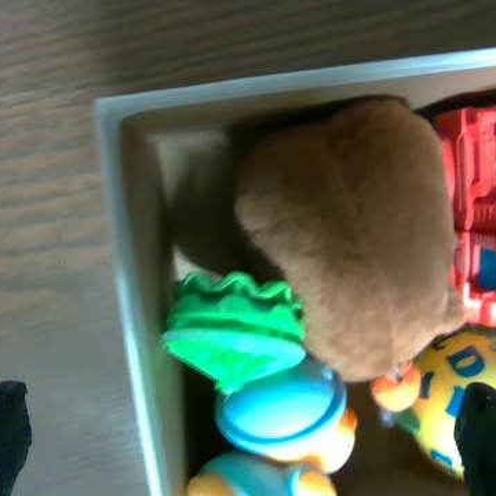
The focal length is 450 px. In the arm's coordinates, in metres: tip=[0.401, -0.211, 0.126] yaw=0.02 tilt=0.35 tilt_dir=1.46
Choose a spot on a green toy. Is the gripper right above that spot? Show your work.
Green toy: at (234, 335)
Where the gripper would land: (226, 338)
Error right in the image ≈ 0.002 m
Error up in the image ≈ 0.002 m
Image right, in the arm's axes = (cos(yaw), sin(yaw)) = (cos(0.02), sin(0.02)) = (1.000, 0.020)
Image up, in the arm's axes = (-sin(yaw), cos(yaw)) = (-0.020, 1.000)
Move = error right · image right + error up · image up = 0.002 · (1.000, 0.020) + 0.002 · (-0.020, 1.000) = (0.002, 0.002) m
Goal = tip + move = (0.401, -0.211) + (0.002, 0.002) = (0.403, -0.209) m
Distance to move = √(0.002² + 0.002²) = 0.003 m
Lined up (within 0.02 m)? 0.003 < 0.02, so yes
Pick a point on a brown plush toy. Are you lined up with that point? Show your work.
Brown plush toy: at (345, 214)
Where the gripper would land: (226, 338)
Error right in the image ≈ 0.038 m
Error up in the image ≈ 0.040 m
Image right, in the arm's axes = (cos(yaw), sin(yaw)) = (cos(0.02), sin(0.02)) = (1.000, 0.020)
Image up, in the arm's axes = (-sin(yaw), cos(yaw)) = (-0.020, 1.000)
Move = error right · image right + error up · image up = 0.038 · (1.000, 0.020) + 0.040 · (-0.020, 1.000) = (0.037, 0.041) m
Goal = tip + move = (0.401, -0.211) + (0.037, 0.041) = (0.438, -0.170) m
Distance to move = √(0.037² + 0.041²) = 0.055 m
Lined up (within 0.02 m)? 0.055 ≥ 0.02, so no
